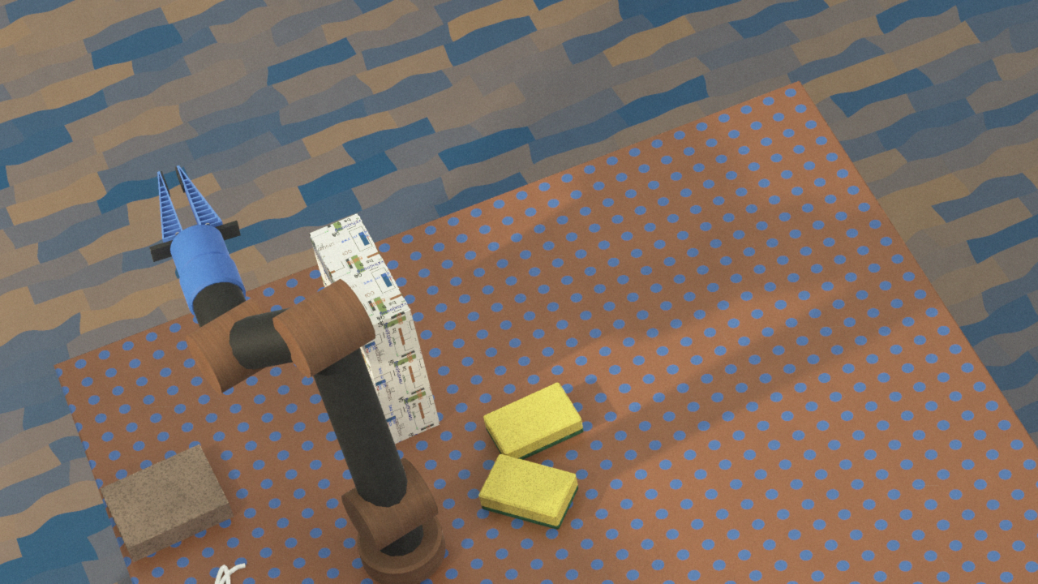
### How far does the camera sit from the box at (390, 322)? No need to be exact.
around 3.1 meters

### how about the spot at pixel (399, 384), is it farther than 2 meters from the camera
yes

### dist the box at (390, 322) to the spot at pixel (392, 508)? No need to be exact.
around 0.2 meters

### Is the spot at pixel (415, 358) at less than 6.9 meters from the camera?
yes

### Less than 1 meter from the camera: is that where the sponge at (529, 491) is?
no

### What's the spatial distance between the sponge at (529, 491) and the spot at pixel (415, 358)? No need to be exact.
around 0.2 meters

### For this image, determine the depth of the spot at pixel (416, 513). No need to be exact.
around 3.1 meters

